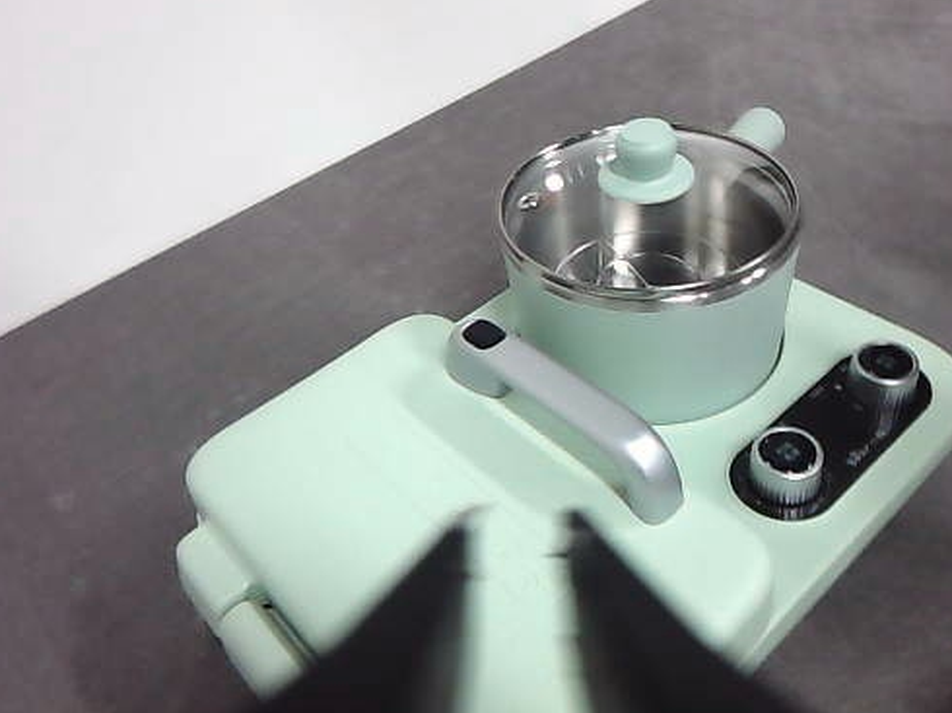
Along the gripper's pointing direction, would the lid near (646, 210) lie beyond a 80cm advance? Nope
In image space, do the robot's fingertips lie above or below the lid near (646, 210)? Below
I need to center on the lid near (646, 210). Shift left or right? Right
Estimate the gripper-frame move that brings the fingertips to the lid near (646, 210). Right by 6.5cm, then down by 3.3cm, then forward by 34.6cm
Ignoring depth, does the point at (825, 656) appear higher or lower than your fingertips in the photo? Lower
